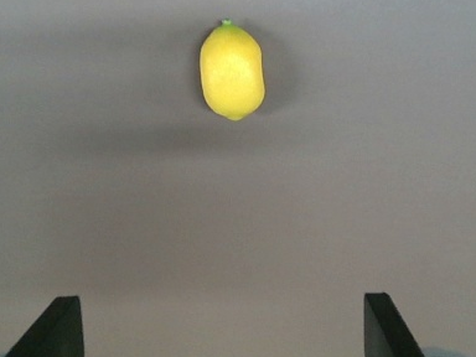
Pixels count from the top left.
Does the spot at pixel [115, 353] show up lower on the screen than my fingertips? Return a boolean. true
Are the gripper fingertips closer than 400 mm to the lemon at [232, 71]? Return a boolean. true
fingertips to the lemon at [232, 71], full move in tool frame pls left 7 mm, up 77 mm, forward 267 mm
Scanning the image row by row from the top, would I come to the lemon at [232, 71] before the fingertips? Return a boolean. true
